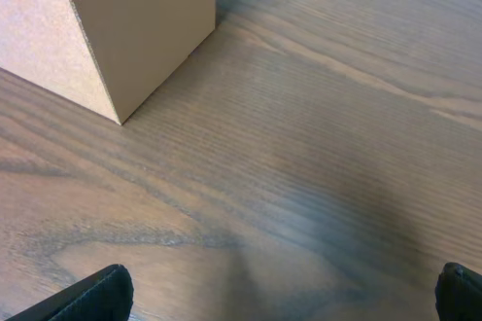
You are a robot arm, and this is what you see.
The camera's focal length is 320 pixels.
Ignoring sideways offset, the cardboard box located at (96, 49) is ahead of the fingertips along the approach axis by 113 mm.
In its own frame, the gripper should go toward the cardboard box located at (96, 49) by 102 mm left and 62 mm up.
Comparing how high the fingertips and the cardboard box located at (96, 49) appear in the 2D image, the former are lower.
